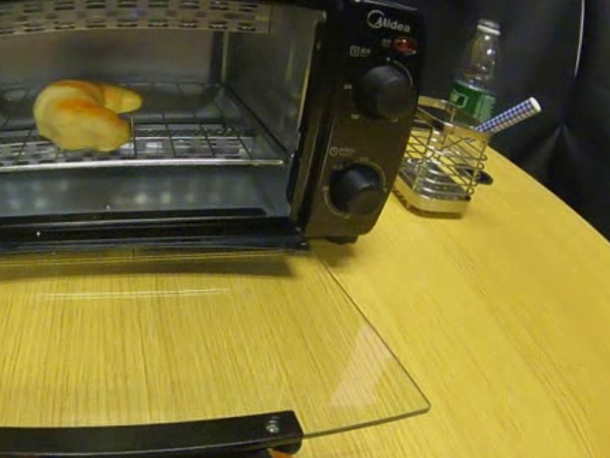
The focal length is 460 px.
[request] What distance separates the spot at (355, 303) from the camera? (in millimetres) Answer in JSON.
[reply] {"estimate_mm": 276}
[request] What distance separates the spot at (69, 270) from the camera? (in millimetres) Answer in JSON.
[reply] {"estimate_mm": 245}
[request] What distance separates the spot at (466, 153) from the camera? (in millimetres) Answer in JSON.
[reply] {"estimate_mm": 393}
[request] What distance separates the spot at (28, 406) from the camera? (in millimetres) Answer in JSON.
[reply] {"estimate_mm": 158}
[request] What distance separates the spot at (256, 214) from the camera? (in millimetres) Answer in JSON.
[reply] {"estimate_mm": 283}
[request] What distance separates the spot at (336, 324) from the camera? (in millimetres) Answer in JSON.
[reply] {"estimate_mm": 257}
